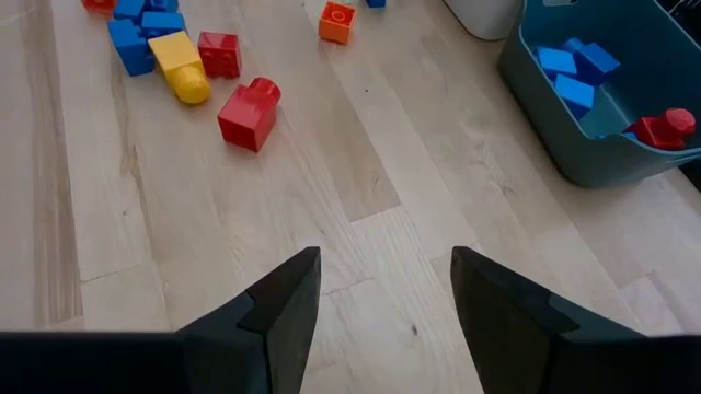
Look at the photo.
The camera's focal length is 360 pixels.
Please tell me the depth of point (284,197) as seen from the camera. about 282 millimetres
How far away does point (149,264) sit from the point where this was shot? about 244 millimetres
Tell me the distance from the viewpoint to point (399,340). about 245 millimetres
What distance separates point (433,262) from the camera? about 275 millimetres
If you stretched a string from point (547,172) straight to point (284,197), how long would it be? about 245 millimetres
